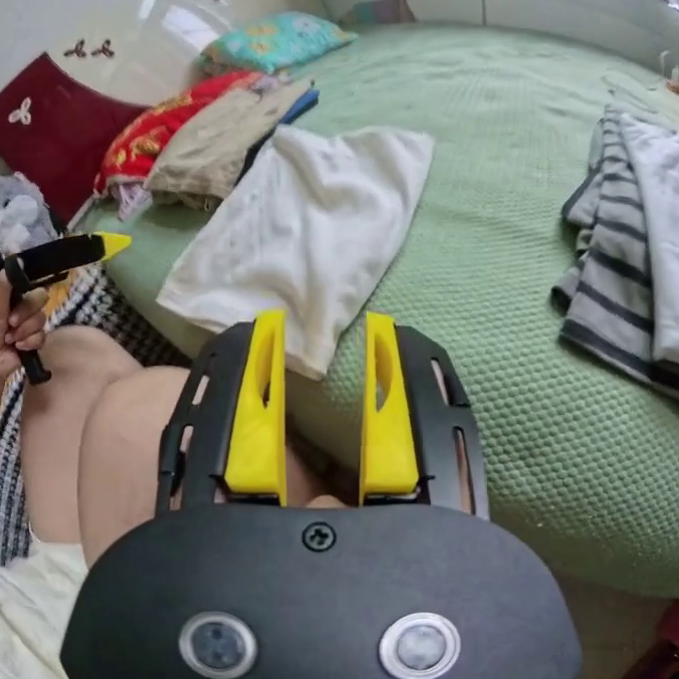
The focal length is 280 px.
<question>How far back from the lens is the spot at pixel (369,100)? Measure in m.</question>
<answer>0.372</answer>
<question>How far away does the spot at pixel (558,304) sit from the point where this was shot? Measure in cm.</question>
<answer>17.2</answer>
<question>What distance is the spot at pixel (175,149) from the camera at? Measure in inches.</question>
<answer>15.4</answer>
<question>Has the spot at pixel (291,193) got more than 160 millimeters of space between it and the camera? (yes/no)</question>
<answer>Yes.</answer>
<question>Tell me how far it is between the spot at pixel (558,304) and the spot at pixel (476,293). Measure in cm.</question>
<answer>6.6</answer>
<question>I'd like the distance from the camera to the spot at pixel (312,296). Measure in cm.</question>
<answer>24.7</answer>
